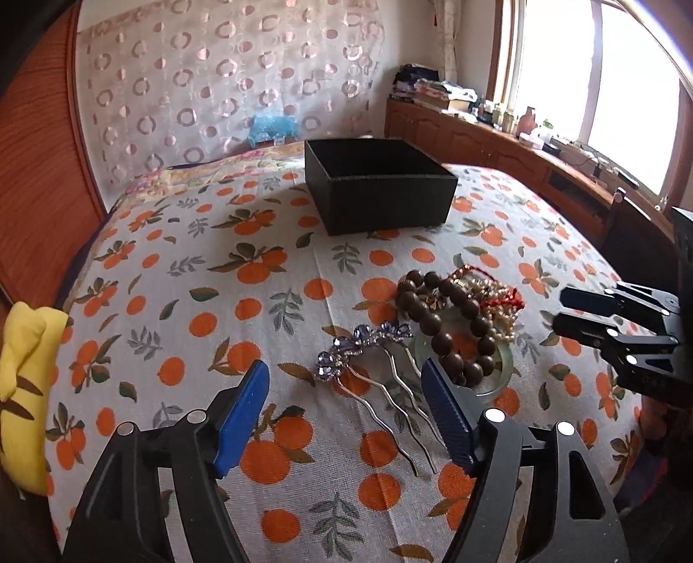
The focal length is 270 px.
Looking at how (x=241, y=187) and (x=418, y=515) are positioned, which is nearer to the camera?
(x=418, y=515)

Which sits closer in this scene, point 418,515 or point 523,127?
point 418,515

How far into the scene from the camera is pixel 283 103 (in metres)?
1.597

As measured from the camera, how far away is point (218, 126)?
4.925 feet

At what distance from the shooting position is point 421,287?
19.3 cm

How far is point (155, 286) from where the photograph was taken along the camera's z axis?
0.187m

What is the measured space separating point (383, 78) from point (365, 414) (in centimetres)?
241.2

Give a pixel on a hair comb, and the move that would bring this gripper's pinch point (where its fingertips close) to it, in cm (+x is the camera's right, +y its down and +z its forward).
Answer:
(362, 335), offset (1.0, -1.0, 2.6)

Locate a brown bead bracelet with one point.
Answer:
(450, 329)

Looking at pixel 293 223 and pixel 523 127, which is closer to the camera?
pixel 293 223

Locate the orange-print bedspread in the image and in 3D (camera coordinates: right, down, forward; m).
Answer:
(260, 269), at (-0.069, -0.020, 0.205)

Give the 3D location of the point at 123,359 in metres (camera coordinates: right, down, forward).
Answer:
(-0.161, 0.047, 0.139)

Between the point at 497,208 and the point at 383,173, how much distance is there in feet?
0.535

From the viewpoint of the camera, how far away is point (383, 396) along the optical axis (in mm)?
142

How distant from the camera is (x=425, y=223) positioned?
0.834ft

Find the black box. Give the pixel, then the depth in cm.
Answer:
(381, 195), 21.5 cm

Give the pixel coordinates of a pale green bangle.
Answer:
[502,368]

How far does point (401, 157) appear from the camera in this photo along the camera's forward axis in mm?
303

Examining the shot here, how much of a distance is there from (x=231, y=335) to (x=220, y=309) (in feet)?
0.083

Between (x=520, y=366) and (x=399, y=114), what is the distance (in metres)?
2.236

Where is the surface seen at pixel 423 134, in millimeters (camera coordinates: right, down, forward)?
(564, -1174, 1637)

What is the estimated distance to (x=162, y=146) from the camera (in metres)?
1.383
